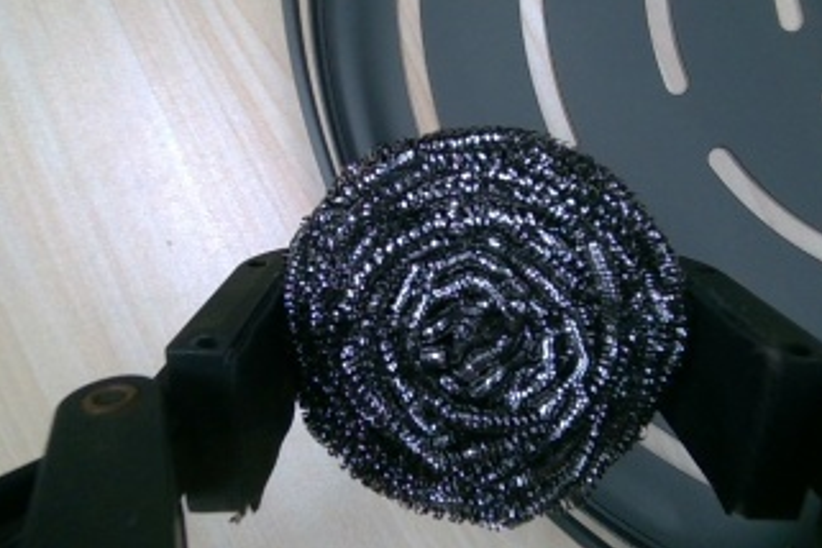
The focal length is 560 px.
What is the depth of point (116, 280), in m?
0.192
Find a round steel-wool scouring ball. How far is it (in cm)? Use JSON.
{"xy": [487, 282], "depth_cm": 7.4}
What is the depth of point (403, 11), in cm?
18.4
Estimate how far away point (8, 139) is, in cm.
19.4
